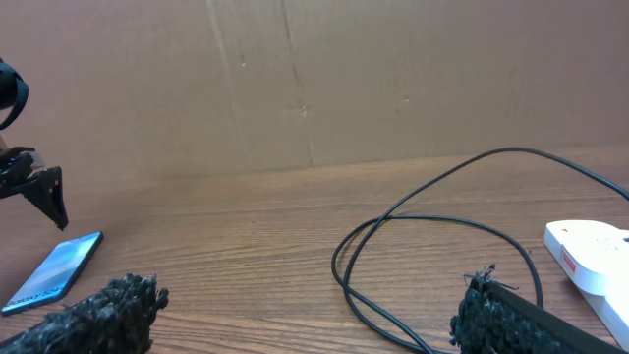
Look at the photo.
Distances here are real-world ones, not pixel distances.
straight-line distance pixel column 325, row 243 to pixel column 391, row 329 = 15.3 centimeters
shallower of pixel column 325, row 243 and pixel column 54, row 20 = pixel column 325, row 243
more distant of pixel column 473, row 320 / pixel column 155, row 103 = pixel column 155, row 103
3D dist pixel column 40, row 242 to pixel column 473, row 320 = 73.5 centimeters
nearer to lens (pixel column 391, row 329 / pixel column 288, row 233) = pixel column 391, row 329
pixel column 40, row 242 distance from lens = 57.9 centimeters
pixel column 288, row 233 to pixel column 54, row 20 straight line = 67.0 centimeters
